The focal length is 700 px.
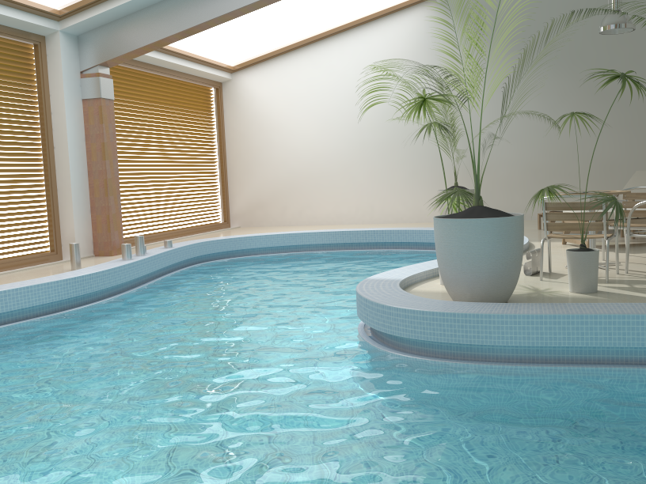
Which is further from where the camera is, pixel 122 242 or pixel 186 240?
pixel 186 240

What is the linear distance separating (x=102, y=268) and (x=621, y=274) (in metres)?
5.36

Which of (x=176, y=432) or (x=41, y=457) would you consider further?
(x=176, y=432)

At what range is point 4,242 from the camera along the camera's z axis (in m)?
9.09

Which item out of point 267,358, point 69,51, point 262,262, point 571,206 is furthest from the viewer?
point 262,262

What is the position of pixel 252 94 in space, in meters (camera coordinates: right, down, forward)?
(-1.44, -3.02, 14.39)

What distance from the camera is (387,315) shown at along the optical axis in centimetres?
485

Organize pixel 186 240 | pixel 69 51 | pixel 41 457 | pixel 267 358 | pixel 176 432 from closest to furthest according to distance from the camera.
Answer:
pixel 41 457 < pixel 176 432 < pixel 267 358 < pixel 69 51 < pixel 186 240

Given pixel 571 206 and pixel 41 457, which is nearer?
pixel 41 457

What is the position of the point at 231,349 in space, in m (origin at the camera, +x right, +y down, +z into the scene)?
(-0.67, 0.79, 5.23)

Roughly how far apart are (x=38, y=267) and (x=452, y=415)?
688 centimetres

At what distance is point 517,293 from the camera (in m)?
5.47

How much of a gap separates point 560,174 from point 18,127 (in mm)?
9016

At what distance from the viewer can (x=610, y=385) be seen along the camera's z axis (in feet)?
12.7

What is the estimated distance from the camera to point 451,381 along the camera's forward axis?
4120mm

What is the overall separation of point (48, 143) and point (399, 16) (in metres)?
7.04

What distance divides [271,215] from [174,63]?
371cm

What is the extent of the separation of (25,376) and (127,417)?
1.32 meters

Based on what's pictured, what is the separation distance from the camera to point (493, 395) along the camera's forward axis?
3.83 metres

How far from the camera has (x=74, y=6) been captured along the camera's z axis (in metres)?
9.18

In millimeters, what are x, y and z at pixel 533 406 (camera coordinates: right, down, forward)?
(1094, 856, 3605)

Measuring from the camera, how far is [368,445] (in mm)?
3224

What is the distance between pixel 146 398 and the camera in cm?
415
